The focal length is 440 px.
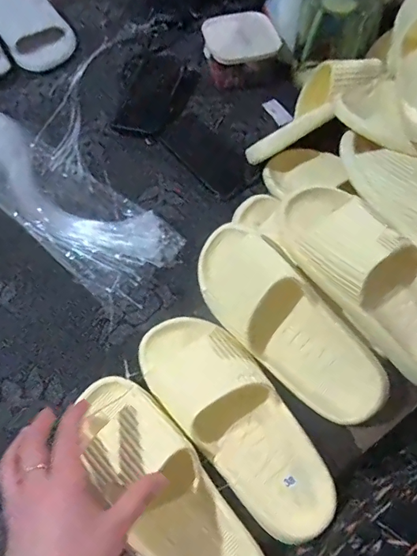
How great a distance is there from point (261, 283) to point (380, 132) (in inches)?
8.76

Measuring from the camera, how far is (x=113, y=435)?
1.335 feet

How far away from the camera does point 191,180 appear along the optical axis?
62.3 centimetres

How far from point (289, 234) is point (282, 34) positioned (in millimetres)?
459

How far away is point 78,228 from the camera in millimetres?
570

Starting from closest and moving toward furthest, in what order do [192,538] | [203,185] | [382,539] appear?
[382,539]
[192,538]
[203,185]

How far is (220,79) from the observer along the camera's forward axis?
70.2cm

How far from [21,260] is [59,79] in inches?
14.48

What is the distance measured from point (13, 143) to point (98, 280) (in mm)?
279

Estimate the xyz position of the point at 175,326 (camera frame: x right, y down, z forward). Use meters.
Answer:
(-0.037, 0.055, 0.488)

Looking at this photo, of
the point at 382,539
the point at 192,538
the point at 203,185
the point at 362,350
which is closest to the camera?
the point at 382,539

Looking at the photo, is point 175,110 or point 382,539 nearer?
point 382,539

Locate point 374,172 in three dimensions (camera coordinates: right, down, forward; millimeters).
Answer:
(187, -119, 499)

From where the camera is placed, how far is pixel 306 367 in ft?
1.499

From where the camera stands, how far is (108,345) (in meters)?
0.506

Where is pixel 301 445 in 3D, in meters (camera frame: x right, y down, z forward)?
(0.091, 0.164, 0.426)

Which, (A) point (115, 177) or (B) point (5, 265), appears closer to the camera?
(B) point (5, 265)

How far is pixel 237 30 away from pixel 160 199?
0.314 meters

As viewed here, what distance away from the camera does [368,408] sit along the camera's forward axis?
0.426 m

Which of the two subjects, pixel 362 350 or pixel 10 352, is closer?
pixel 362 350

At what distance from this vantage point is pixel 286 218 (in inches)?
18.78

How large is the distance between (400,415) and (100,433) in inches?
11.82

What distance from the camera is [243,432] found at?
1.433 ft
